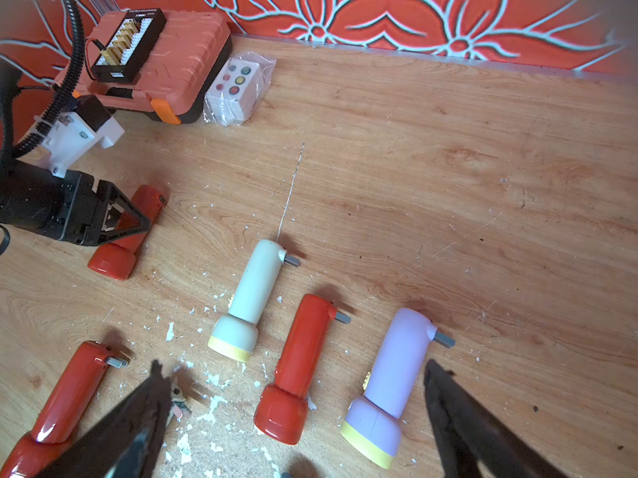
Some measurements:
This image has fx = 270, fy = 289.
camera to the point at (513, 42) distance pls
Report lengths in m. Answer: 0.409m, roughly.
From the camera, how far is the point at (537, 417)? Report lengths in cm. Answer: Somewhere near 25.9cm.
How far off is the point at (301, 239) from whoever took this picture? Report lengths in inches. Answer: About 13.4in from the camera.
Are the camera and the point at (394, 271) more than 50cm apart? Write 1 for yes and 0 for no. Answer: 0
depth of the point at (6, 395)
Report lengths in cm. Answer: Approximately 29.7cm.
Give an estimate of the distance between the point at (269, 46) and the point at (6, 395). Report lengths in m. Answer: Around 0.615m, point to point.
